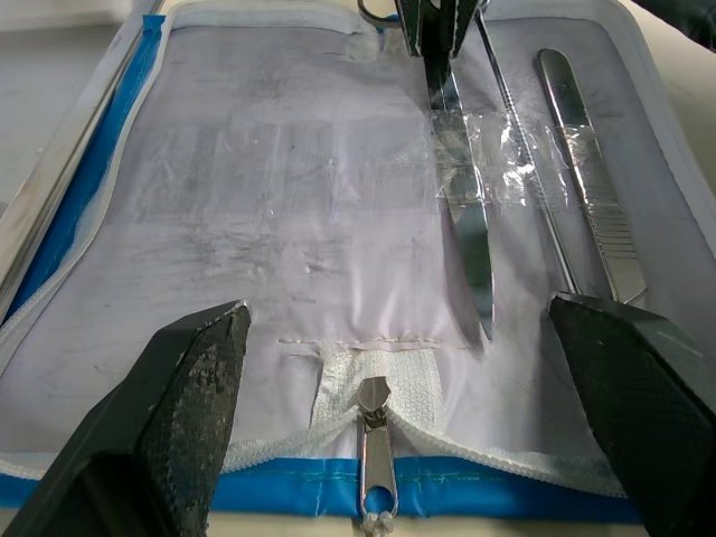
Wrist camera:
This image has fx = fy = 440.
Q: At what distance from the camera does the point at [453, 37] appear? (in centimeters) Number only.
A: 13.2
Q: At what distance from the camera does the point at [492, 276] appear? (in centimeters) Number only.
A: 10.4
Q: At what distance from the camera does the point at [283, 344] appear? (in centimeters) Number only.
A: 9.5
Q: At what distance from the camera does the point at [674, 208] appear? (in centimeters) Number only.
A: 11.1
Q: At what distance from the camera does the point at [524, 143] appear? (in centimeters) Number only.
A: 12.7
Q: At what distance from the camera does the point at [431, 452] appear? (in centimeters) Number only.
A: 8.4
